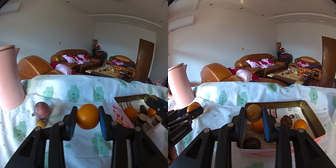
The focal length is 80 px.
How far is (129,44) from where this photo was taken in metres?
3.369

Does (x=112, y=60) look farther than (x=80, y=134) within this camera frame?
Yes

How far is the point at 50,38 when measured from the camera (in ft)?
6.923

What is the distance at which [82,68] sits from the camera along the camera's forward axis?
237.2 centimetres

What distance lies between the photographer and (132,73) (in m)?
2.863

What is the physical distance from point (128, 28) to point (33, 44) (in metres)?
4.466

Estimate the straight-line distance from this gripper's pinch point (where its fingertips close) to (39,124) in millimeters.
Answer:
125

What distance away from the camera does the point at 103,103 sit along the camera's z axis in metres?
0.258

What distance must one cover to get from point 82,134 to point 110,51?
4.570 meters

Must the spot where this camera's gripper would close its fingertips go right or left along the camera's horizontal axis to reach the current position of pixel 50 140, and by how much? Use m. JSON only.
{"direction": "left", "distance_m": 0.036}

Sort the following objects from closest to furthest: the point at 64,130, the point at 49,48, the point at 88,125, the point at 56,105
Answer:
the point at 64,130, the point at 88,125, the point at 56,105, the point at 49,48

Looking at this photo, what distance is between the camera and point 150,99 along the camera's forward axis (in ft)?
0.372

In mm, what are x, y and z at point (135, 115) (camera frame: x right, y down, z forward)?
(147, 89, 179)

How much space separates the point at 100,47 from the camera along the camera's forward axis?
4192 mm

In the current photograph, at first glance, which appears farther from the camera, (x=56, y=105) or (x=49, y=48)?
(x=49, y=48)

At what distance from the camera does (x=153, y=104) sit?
103 mm

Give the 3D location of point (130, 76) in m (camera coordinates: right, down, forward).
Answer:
(1.945, -0.339, 2.939)

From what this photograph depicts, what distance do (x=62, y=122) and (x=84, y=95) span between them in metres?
0.205

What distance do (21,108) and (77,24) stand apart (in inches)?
145.73

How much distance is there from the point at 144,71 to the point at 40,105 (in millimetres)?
4768

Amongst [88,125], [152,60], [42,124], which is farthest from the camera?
[152,60]

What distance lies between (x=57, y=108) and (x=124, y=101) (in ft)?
0.768

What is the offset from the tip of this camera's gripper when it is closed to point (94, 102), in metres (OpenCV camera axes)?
(0.028, 0.023, 0.134)

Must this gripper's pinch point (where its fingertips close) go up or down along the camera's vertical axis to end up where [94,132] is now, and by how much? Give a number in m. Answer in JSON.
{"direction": "down", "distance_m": 0.076}

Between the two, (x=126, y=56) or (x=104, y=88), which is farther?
(x=126, y=56)

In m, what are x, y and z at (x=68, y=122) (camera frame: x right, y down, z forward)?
(-0.018, 0.043, 0.079)

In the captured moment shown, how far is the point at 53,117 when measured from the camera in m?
0.199
